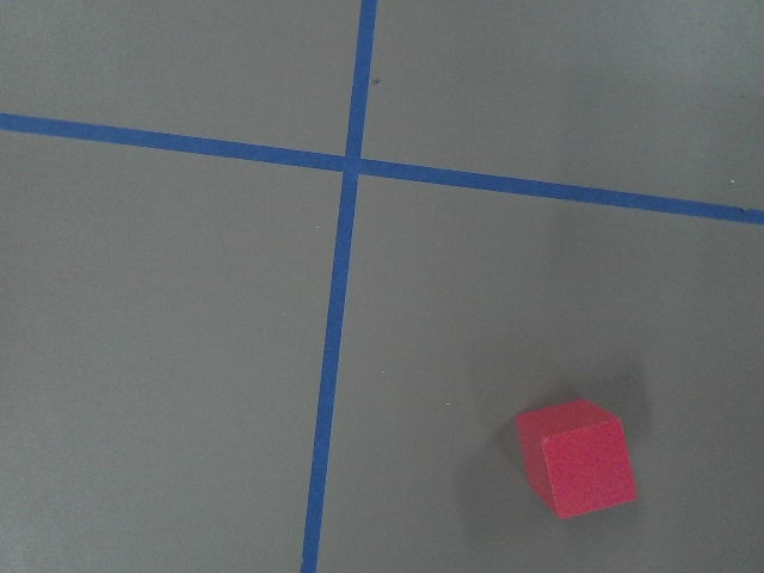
Exceeds 3 cm in width: the block located at (574, 450)? Yes
